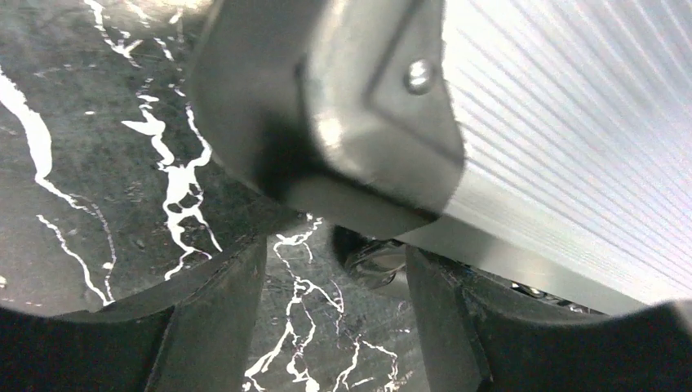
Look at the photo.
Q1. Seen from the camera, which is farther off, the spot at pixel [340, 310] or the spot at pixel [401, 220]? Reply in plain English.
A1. Comparing how far the spot at pixel [340, 310] and the spot at pixel [401, 220] are from the camera, the farther is the spot at pixel [340, 310].

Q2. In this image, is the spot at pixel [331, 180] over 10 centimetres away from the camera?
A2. no

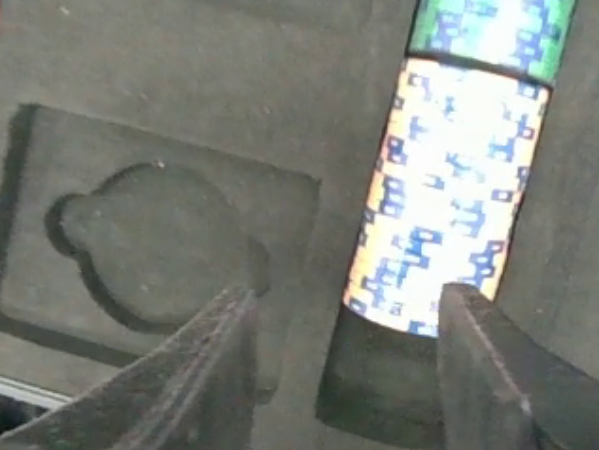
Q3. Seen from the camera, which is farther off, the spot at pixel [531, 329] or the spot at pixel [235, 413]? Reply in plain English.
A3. Comparing how far the spot at pixel [531, 329] and the spot at pixel [235, 413] are from the camera, the farther is the spot at pixel [531, 329].

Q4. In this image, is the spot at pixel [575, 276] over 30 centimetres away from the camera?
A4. no

